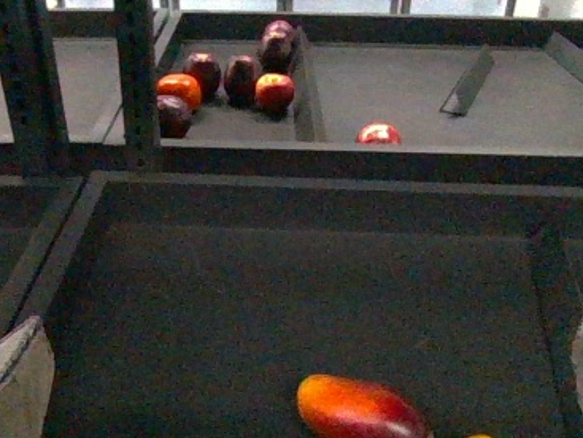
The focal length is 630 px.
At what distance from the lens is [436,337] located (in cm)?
71.2

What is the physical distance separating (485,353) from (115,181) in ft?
1.62

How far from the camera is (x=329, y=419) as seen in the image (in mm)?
562

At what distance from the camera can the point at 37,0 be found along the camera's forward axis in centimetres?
74.4

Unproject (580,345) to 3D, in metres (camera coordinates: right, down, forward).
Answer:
(0.045, 0.020, 0.102)

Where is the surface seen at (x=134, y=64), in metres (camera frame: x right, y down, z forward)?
(-0.201, -0.198, 0.789)

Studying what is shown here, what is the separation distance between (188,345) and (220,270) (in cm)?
12.6

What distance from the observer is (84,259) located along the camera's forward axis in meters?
0.74

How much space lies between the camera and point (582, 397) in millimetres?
102

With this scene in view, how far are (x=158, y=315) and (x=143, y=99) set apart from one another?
11.26 inches

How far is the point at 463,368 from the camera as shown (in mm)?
669

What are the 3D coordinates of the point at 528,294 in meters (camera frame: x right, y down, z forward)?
(0.279, 0.089, 0.774)

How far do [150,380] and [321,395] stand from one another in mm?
176

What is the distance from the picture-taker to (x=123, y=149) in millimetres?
878

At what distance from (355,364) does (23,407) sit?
1.952 feet

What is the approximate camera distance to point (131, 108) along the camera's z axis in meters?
0.82

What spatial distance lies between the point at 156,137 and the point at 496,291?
18.80 inches

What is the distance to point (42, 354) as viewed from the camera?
9.5 cm
